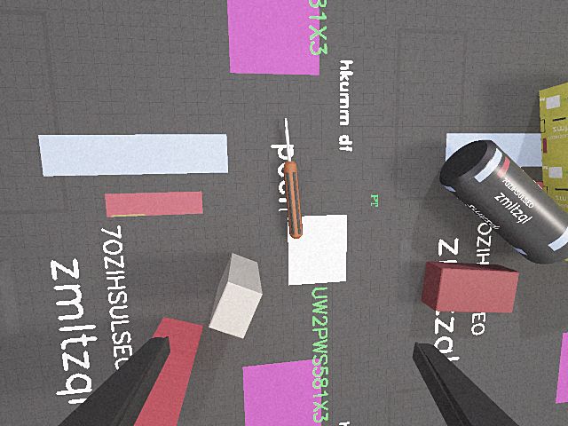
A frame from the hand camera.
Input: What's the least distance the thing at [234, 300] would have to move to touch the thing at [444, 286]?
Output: 17.5 centimeters
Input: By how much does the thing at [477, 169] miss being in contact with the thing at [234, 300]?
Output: 18.9 centimeters
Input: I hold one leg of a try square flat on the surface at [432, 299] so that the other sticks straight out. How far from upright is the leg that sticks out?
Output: 89 deg
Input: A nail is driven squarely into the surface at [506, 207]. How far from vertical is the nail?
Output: 36 deg
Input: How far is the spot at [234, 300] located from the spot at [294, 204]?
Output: 10.3 centimeters
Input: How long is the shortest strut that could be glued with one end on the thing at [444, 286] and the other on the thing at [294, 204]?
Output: 13.7 centimeters
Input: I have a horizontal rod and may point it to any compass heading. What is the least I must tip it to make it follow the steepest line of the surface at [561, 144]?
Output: 90 deg
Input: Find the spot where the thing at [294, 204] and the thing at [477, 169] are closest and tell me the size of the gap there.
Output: 13.6 centimeters
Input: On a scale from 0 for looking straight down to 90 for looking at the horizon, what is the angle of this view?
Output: 11 deg
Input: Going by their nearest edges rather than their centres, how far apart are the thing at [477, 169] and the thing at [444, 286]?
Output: 1.6 centimeters
